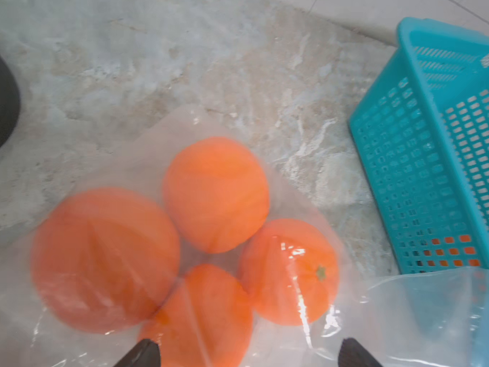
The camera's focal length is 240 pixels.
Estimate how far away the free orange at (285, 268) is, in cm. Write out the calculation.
Real span: about 7.0 cm
Endpoints: (253, 236), (327, 310)
Span in pixels = sqrt((327 - 253)^2 + (310 - 236)^2) = 105 px
Distance = focal length * real span / span in pixels = 240 * 7.0 / 105 = 16.0 cm
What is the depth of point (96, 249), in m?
0.126
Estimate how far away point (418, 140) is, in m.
0.235
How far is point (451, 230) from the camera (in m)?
0.227
